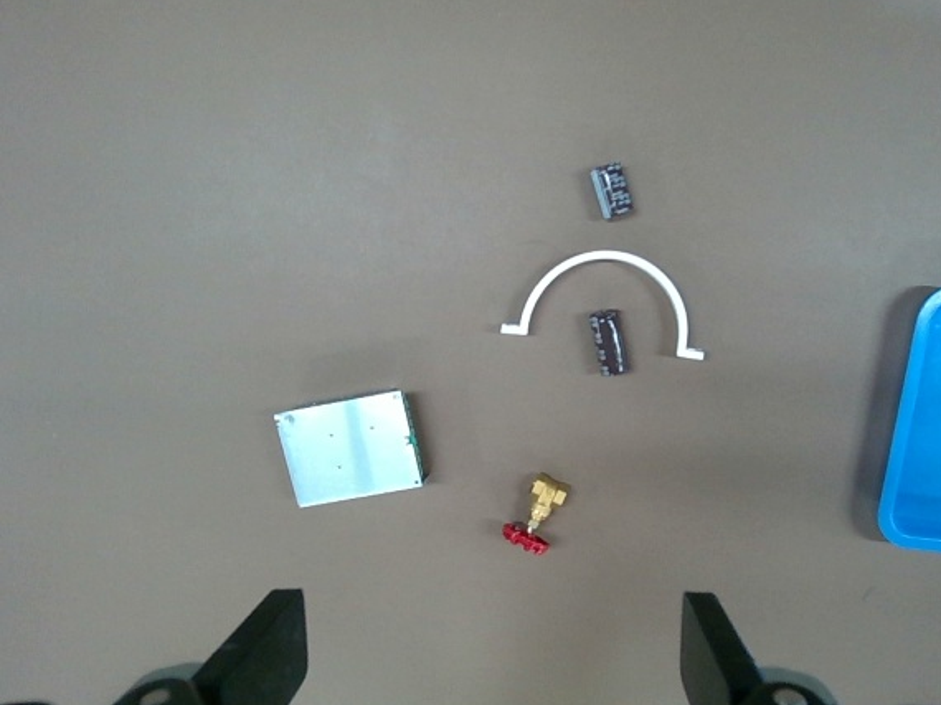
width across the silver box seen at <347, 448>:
13.0 cm
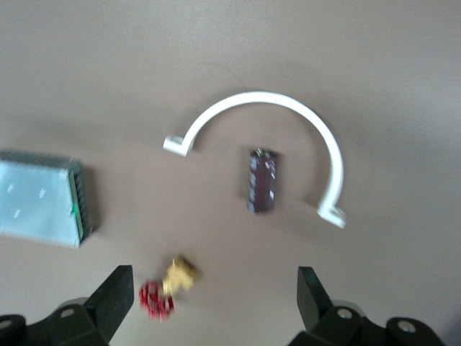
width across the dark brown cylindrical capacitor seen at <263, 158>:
2.5 cm
